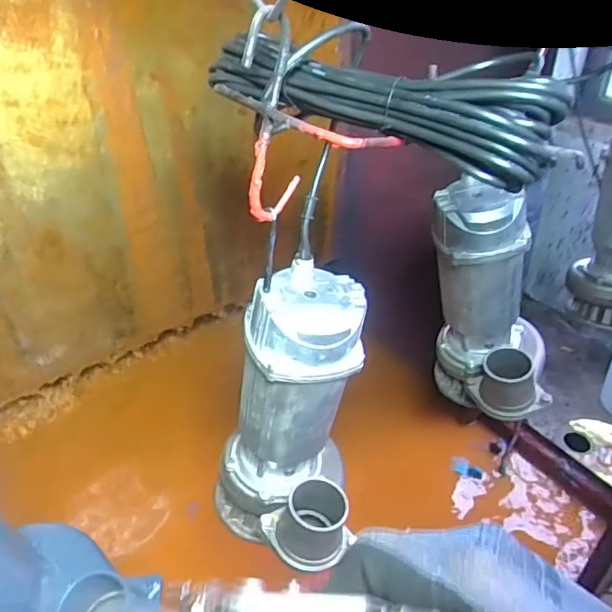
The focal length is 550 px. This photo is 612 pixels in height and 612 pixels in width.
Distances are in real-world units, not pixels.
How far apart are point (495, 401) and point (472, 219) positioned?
0.936 ft

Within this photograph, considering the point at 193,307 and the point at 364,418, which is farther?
the point at 364,418

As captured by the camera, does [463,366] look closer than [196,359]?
Yes

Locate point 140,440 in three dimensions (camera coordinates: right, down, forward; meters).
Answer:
(-0.466, 0.377, 1.533)

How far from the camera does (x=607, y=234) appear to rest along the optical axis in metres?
1.02

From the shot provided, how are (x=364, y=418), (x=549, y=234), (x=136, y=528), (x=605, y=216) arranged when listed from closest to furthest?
(x=605, y=216)
(x=136, y=528)
(x=364, y=418)
(x=549, y=234)

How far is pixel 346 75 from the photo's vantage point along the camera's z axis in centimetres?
46.9

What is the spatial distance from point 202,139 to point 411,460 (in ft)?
4.10

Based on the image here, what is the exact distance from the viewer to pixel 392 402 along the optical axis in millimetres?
1953

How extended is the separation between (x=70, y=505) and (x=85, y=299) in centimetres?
58.5

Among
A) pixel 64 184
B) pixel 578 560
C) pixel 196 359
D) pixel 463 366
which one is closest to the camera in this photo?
pixel 463 366

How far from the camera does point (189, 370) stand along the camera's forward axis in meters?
1.64

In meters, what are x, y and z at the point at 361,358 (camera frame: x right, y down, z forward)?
(0.063, 0.059, 0.610)

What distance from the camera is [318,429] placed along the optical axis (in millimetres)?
661

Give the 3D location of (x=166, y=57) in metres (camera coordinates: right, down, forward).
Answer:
(-0.292, -0.519, 1.142)

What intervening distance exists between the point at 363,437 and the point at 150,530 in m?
0.94

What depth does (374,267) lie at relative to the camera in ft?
5.80

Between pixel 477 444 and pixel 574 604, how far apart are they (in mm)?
1403

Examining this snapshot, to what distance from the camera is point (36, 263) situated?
3.932 feet

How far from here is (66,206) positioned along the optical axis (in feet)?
3.84

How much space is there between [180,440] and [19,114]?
0.89m

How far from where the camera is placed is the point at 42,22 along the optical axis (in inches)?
38.94

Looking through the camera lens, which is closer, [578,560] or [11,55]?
[11,55]
